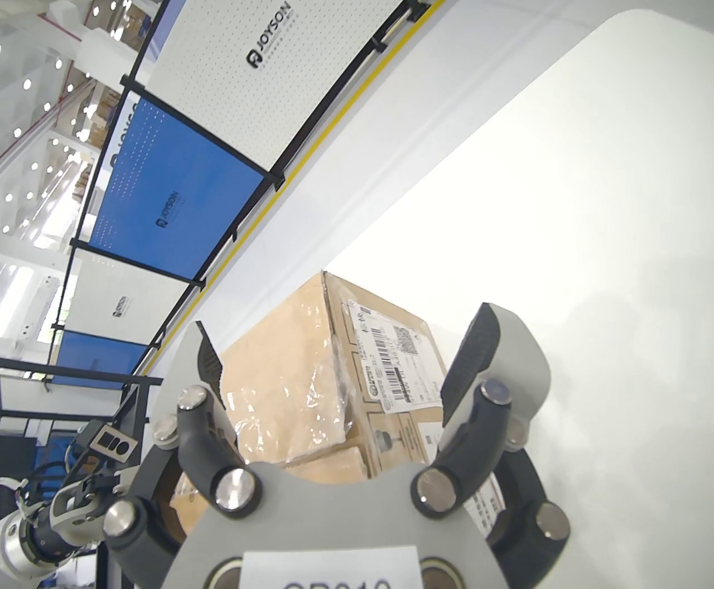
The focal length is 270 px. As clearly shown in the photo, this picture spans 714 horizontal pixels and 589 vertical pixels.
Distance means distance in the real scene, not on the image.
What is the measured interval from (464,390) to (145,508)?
0.088 metres

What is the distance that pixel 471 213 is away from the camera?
0.315m

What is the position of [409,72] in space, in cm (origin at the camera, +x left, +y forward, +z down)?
(-35.6, 154.6, -129.8)

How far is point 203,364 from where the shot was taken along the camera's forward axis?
0.094 m

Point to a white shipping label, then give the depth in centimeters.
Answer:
[390,357], 21.4 centimeters

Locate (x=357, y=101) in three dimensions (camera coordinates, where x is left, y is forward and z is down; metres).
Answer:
(-0.059, 1.846, -1.321)

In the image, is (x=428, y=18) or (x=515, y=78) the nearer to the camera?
(x=515, y=78)

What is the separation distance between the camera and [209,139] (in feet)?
6.127

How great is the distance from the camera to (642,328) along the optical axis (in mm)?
192

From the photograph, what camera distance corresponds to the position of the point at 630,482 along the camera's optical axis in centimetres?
17.2

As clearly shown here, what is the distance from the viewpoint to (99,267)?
2.408 metres

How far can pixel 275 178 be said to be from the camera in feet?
7.407

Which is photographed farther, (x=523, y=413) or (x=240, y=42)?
(x=240, y=42)

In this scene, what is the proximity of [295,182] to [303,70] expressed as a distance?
74.1cm

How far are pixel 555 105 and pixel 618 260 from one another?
18.7cm

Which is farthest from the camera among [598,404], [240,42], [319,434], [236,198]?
[236,198]

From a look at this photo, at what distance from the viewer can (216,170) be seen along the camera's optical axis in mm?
2070

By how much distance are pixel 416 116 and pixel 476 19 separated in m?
0.601
